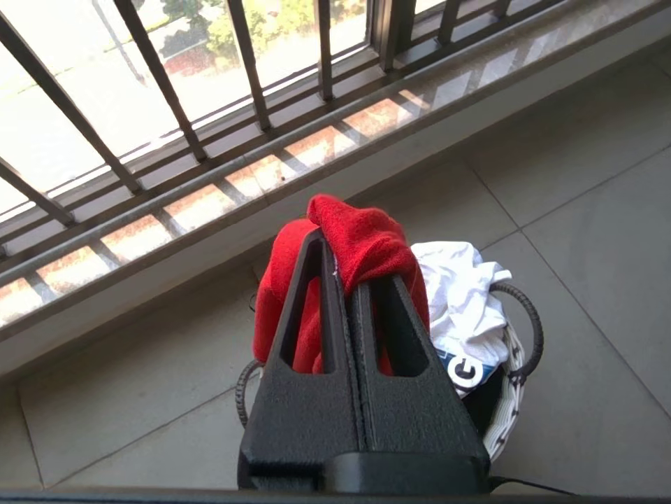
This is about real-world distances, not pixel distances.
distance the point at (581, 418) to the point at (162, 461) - 910 mm.
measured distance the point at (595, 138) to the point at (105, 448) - 1405 mm.
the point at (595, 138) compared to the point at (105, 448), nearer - The point at (105, 448).
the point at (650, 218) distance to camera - 1141 mm.
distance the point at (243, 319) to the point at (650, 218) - 1005 mm.
